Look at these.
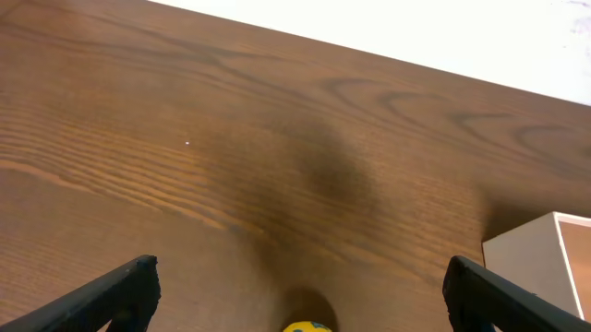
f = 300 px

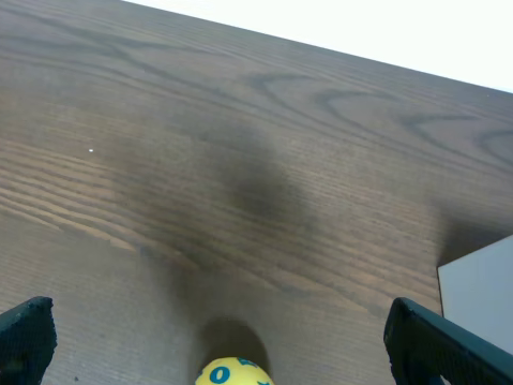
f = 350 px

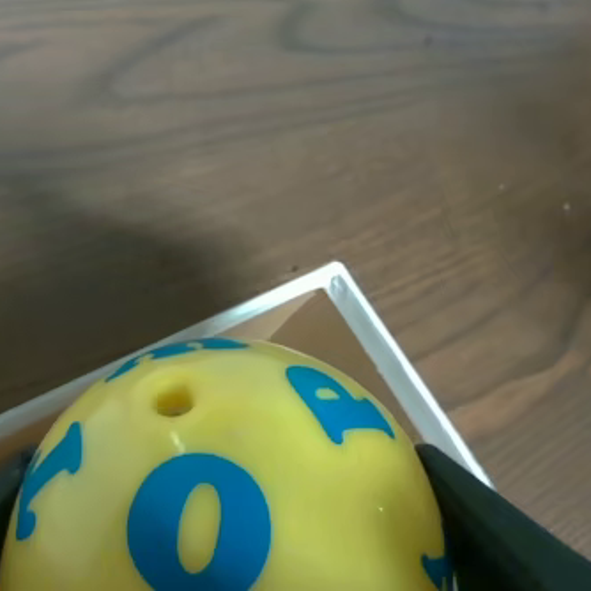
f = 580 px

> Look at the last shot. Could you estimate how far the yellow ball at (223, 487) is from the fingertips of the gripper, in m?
0.029
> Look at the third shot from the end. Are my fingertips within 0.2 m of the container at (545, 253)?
No
